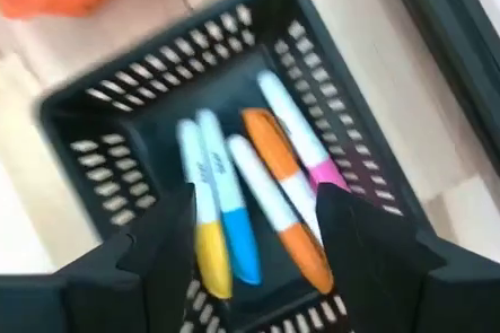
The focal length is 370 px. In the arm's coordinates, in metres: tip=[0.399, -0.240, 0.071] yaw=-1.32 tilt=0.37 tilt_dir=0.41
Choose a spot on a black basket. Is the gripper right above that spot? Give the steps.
Black basket: pixel (111, 116)
Where the gripper would land: (252, 171)
Gap right in the picture: about -0.069 m
Gap up in the picture: about 0.026 m
Picture right, in the arm's axes = (cos(yaw), sin(yaw)) = (cos(-1.32), sin(-1.32)) = (0.248, -0.969)
Picture up, in the arm's axes = (-sin(yaw), cos(yaw)) = (0.969, 0.248)
Move = gap right * picture right + gap up * picture up = -0.069 * (0.248, -0.969) + 0.026 * (0.969, 0.248) = (0.008, 0.073) m
New position = tip + move = (0.399, -0.240) + (0.008, 0.073) = (0.407, -0.167) m
Length of the move = sqrt(0.008^2 + 0.073^2) = 0.073 m
Lined up (within 0.02 m)? 0.073 >= 0.02, so no
